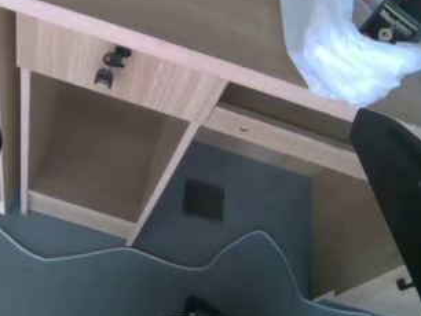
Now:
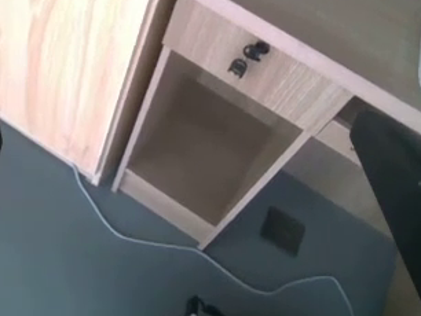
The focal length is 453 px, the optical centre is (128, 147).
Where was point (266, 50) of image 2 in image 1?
[127, 53]
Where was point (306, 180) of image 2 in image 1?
[213, 142]
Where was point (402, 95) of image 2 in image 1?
[274, 71]
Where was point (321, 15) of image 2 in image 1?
[175, 2]
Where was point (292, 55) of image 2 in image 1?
[155, 55]
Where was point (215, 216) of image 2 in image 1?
[133, 212]
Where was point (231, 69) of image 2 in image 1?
[98, 80]
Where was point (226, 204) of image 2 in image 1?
[141, 197]
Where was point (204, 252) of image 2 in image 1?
[133, 247]
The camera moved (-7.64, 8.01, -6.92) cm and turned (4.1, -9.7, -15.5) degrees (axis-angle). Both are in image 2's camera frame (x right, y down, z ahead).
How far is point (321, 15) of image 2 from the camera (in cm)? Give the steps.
Match in image 1: (175, 2)
Lens distortion: small
Without the rotation = (175, 2) rotated by (-4.1, 9.7, 15.5) degrees = (286, 60)
Shift in y = 60 − 15 = 45 px
Pixels from centre = 60 − 147 = -87 px
Depth = (focal length × move down − pixels from centre × move ahead) / shift = (453 × 8.01 − (-87) × (-6.92)) / 45 = (3628.53 − 602.04) / 45 = 3026.49 / 45 = 67.3 cm
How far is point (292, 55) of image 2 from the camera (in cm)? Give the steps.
Match in image 1: (155, 55)
Lens distortion: small
Without the rotation = (155, 55) rotated by (-4.1, 9.7, 15.5) degrees = (252, 107)
Shift in y = 107 − 55 = 52 px
Pixels from centre = 107 − 147 = -40 px
Depth = (focal length × move down − pixels from centre × move ahead) / shift = (453 × 8.01 − (-40) × (-6.92)) / 52 = (3628.53 − 276.8) / 52 = 3351.73 / 52 = 64.5 cm
